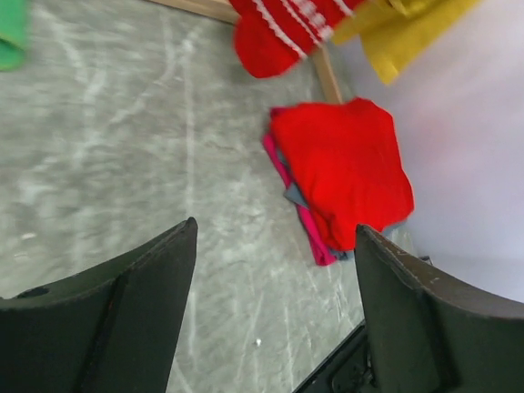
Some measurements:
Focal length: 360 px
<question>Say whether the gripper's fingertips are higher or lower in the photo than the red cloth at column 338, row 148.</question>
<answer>lower</answer>
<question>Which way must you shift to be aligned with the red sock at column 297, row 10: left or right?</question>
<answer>right</answer>
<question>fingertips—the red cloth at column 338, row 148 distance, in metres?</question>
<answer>around 0.388 metres</answer>
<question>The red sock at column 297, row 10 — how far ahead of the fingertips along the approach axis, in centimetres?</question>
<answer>around 27.0 centimetres</answer>
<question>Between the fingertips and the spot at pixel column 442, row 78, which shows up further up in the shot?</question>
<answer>the spot at pixel column 442, row 78</answer>
